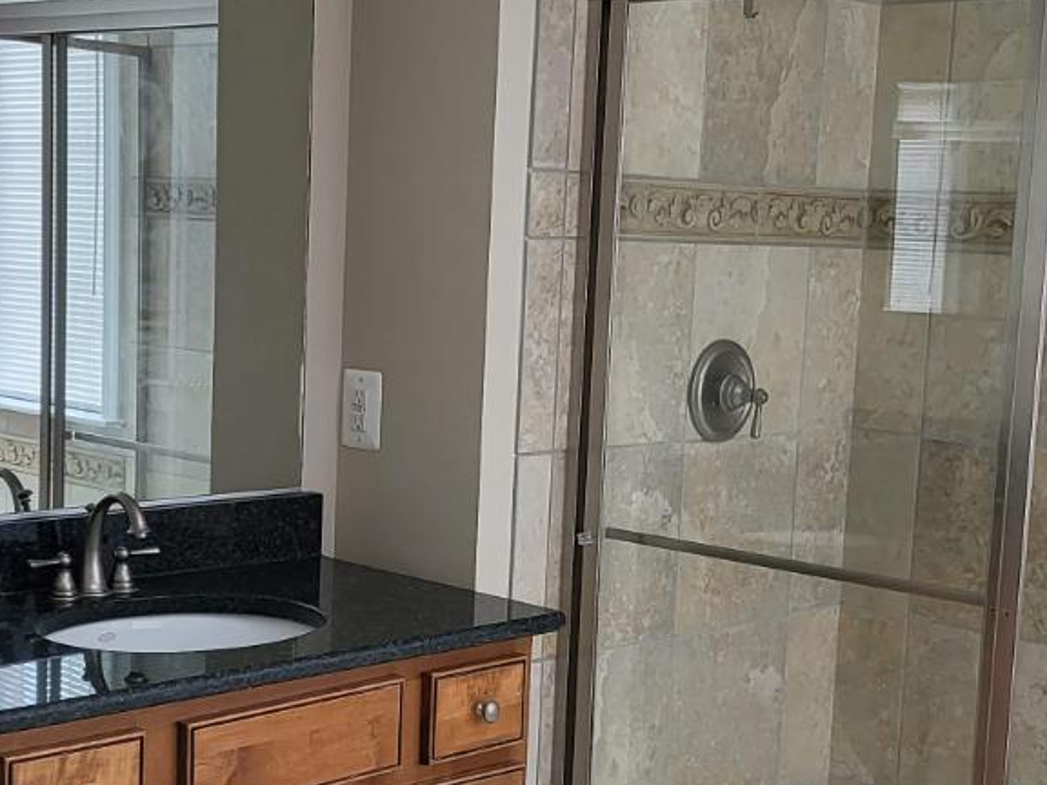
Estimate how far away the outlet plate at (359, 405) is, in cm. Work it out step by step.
Edges: (363, 369), (359, 451)
Actual span ~ 13.1 cm
Apparent span = sqrt((363 - 359)**2 + (451 - 369)**2) = 82 px
Focal length ~ 1940 px
Depth = focal length * actual span / apparent span = 1940 * 13.1 / 82 = 309.9 cm
